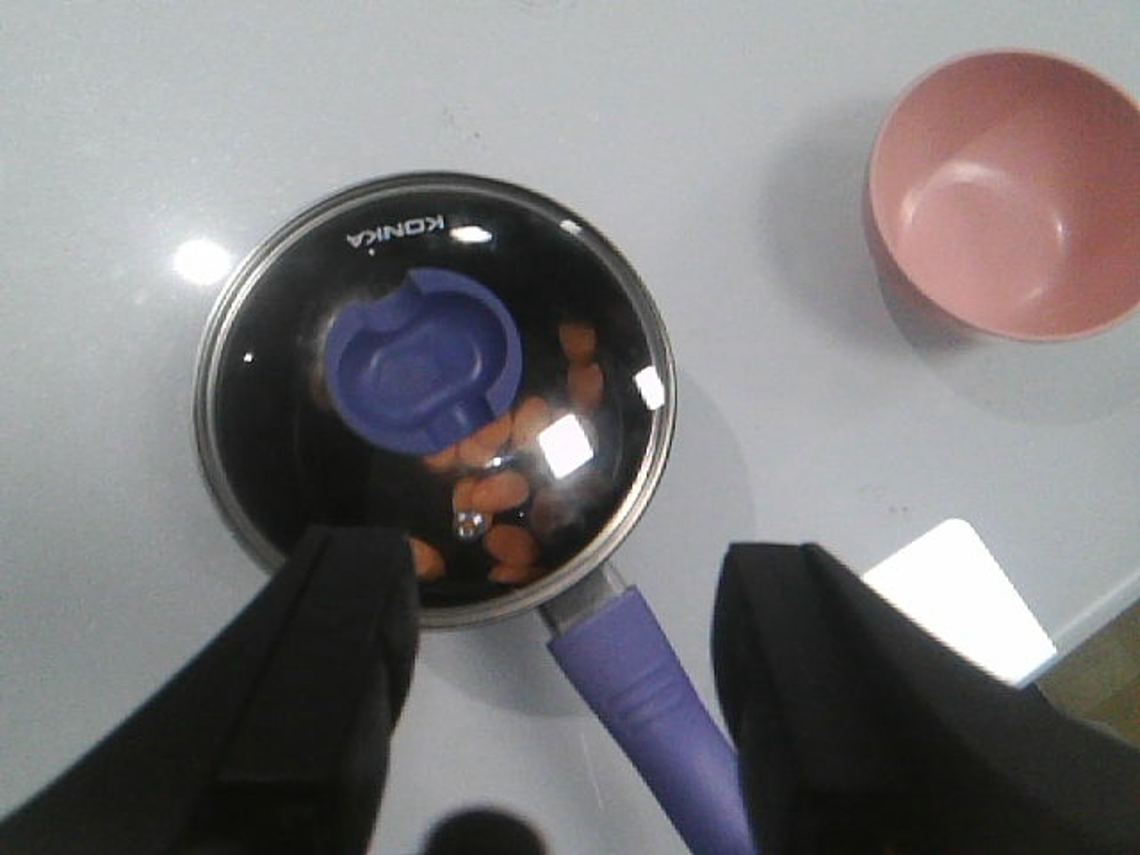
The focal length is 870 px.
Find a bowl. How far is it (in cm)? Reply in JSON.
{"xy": [1003, 209], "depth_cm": 42.1}
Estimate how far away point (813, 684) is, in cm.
8.6
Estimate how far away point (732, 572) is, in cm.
10.6
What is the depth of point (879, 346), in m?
0.41
